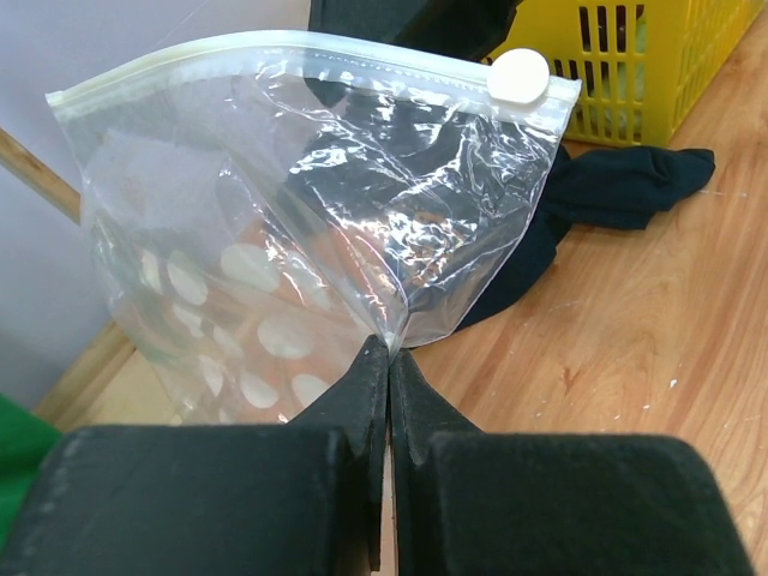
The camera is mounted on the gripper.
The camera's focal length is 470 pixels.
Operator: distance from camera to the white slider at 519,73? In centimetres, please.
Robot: Roughly 12.0cm.
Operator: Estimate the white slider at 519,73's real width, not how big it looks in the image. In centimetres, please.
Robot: Roughly 1.5cm.
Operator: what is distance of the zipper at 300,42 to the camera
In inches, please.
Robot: Roughly 5.5in.
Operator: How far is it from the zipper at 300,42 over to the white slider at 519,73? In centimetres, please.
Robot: Roughly 6.5cm.
